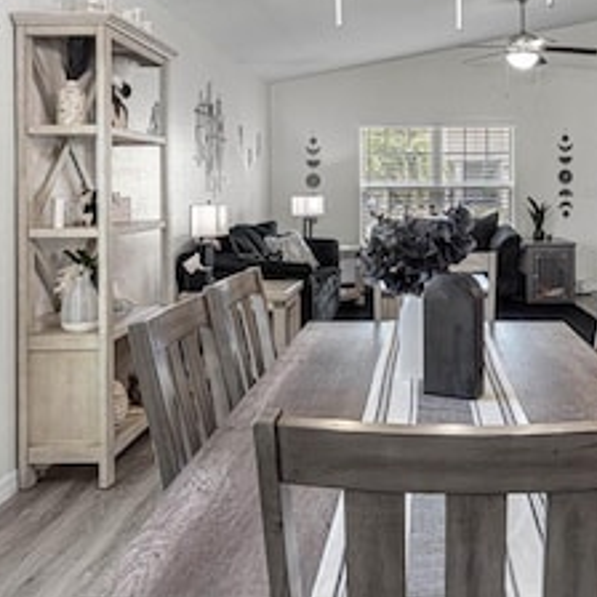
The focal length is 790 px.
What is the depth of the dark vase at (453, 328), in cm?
177.9
